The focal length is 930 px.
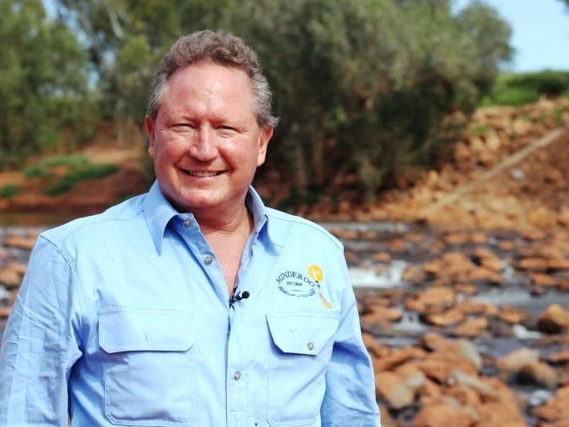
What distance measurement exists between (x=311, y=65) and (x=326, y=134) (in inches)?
126

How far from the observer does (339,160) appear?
27602 mm

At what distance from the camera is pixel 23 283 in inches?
73.5

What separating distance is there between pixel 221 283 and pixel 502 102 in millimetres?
33907

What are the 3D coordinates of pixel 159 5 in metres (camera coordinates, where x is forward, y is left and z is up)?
(38.66, 5.20, 8.63)

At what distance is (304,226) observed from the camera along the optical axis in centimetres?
220

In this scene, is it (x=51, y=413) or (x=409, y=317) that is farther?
(x=409, y=317)

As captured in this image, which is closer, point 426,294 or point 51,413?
point 51,413

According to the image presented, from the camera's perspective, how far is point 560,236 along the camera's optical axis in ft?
61.6

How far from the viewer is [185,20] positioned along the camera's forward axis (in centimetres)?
3851

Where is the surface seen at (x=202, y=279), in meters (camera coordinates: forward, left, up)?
(1.95, 0.17, -0.14)

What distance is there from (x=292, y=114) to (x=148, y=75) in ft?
16.0

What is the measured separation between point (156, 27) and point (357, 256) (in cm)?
2615

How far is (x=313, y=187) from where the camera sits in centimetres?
2679

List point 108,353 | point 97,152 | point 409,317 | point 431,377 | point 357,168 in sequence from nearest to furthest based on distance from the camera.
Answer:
point 108,353 < point 431,377 < point 409,317 < point 357,168 < point 97,152

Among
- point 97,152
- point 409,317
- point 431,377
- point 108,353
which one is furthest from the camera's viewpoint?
point 97,152

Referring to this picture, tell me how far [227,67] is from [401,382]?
18.7 feet

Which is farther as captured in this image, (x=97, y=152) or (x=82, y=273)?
(x=97, y=152)

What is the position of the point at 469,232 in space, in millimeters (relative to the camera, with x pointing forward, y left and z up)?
(19973, -3957, -405)

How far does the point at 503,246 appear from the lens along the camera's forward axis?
56.1 feet

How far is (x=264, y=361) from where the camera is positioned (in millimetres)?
1943

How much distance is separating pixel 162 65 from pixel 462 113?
2482 centimetres

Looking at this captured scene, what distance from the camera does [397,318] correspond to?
36.7 feet
